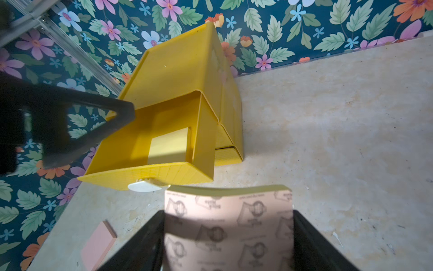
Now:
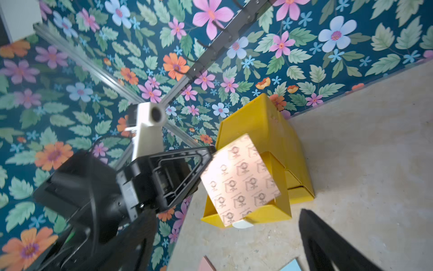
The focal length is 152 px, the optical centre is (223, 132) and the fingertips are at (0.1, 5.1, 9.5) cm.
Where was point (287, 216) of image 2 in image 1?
[207, 178]
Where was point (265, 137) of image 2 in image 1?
[199, 74]
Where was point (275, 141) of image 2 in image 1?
[211, 85]
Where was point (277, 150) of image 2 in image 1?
[213, 97]
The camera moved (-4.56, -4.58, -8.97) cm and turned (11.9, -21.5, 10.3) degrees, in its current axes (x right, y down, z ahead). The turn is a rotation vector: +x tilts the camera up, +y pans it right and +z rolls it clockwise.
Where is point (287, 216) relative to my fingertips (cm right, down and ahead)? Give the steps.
Same point in image 1: (207, 178)
Lens distortion: small
With the camera's turn undone = (207, 178) rotated by (-11.9, 21.5, -10.3) degrees = (279, 216)
Shift in x = 279 - 287 = -8 px, too small to triangulate
Estimated depth ≈ 26.0 cm
Right of the camera ≈ 11.0 cm
Down from the camera ≈ 13.5 cm
Offset = (right, down, depth) - fingertips = (11.0, 13.5, 26.0) - (0.1, 5.1, 9.5) = (10.9, 8.4, 16.5) cm
Between the fingers? no
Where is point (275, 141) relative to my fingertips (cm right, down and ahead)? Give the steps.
Same point in image 1: (211, 85)
Lens distortion: small
With the camera's turn undone = (211, 85) rotated by (-11.9, 21.5, -10.3) degrees = (263, 115)
Shift in y = 115 - 141 = -26 px
Pixels from centre = 115 - 132 = -17 px
Depth = (focal length · move down - pixels from centre · move ahead) / shift = (152 · (-4.58) - (-17) · (-8.97)) / (-26) = (-696.16 - 152.49) / (-26) = -848.65 / (-26) = 32.6 cm
Right of the camera = (x - centre x) · depth / focal length = (275 - 223) · 32.6 / 152 = 11.2 cm
Down from the camera = (y - centre y) · depth / focal length = (141 - 132) · 32.6 / 152 = 1.9 cm
Offset = (right, down, depth) - fingertips = (11.2, 1.9, 32.6) - (0.1, 5.1, 9.5) = (11.1, -3.2, 23.1) cm
Between the fingers? no
